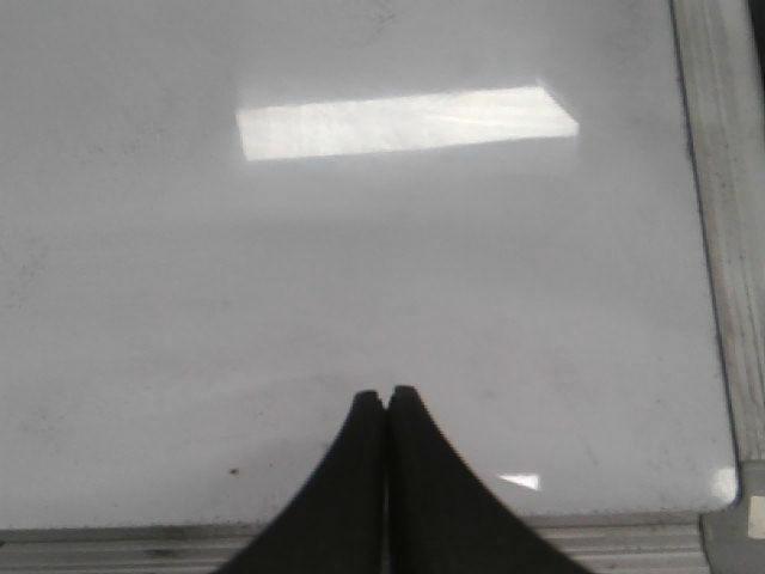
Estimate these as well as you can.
[request] Which side of the image would the frame strip seen at (x=717, y=179) move toward on its way to the whiteboard seen at (x=179, y=300), the left or the right?
[reply] Left
[request] Going by the picture alone, is the frame strip seen at (x=717, y=179) up or down from the whiteboard seen at (x=179, y=300)? One word.
[reply] Up
